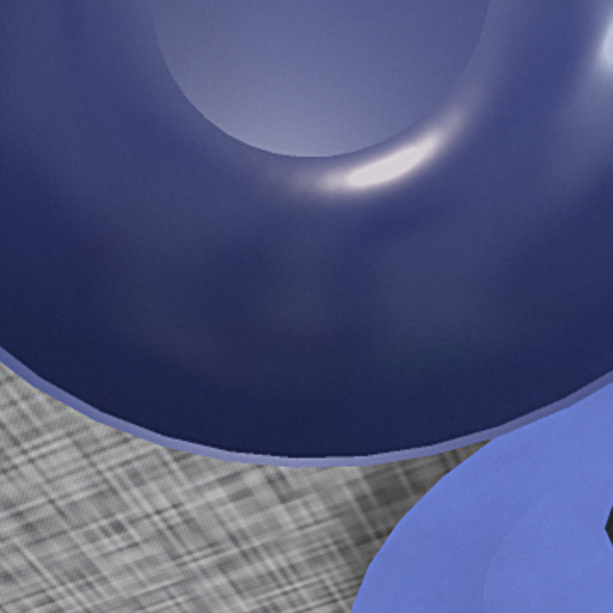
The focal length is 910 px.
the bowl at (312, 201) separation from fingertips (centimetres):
12.1
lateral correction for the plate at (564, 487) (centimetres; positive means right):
9.9
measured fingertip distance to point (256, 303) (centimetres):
11.0
